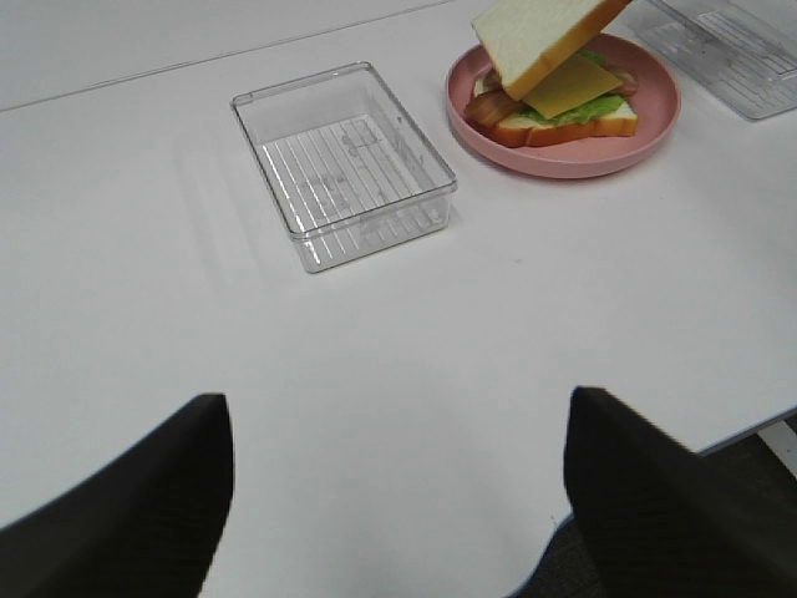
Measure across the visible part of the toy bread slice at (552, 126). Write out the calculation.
True size ≈ 13.2 cm
Endpoints: (486, 134), (637, 117)
Size in pixels = sqrt((637 - 486)^2 + (134 - 117)^2) = 152 px
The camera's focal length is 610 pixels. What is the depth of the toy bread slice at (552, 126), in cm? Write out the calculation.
Distance from the camera = focal length * true size / size in pixels = 610 * 13.2 / 152 = 53.0 cm
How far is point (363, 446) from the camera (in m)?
0.378
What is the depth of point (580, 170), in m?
0.510
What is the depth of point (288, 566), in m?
0.336
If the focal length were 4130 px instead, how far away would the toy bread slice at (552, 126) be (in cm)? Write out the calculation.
Distance from the camera = focal length * true size / size in pixels = 4130 * 13.2 / 152 = 358.7 cm
